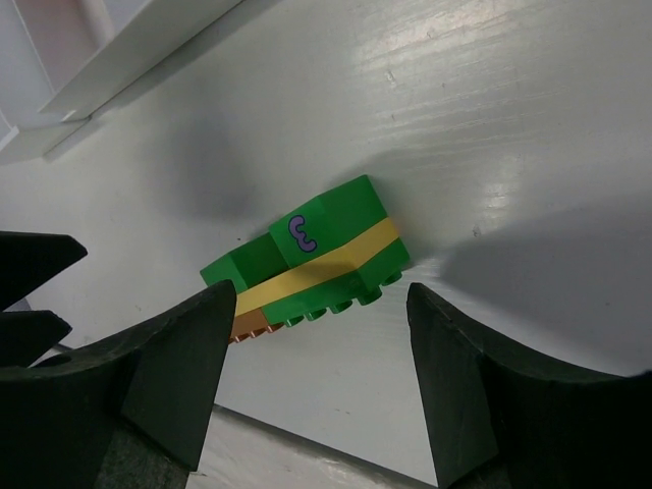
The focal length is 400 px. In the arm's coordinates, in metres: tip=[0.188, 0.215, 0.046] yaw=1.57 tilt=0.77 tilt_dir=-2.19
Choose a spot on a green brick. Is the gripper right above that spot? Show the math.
Green brick: pixel (344, 211)
Going straight down, the gripper lands at: (324, 289)
Error right in the image ≈ 0.001 m
Error up in the image ≈ 0.028 m
Image right, in the arm's axes = (cos(yaw), sin(yaw)) = (cos(1.57), sin(1.57)) = (0.001, 1.000)
Image up, in the arm's axes = (-sin(yaw), cos(yaw)) = (-1.000, 0.001)
Move = error right × image right + error up × image up = 0.001 × (0.001, 1.000) + 0.028 × (-1.000, 0.001) = (-0.028, 0.001) m
New position = tip + move = (0.188, 0.215) + (-0.028, 0.001) = (0.160, 0.216) m
Length of the move = √((-0.028)² + 0.001²) = 0.028 m
Lined up (within 0.02 m)? 0.028 ≥ 0.02, so no
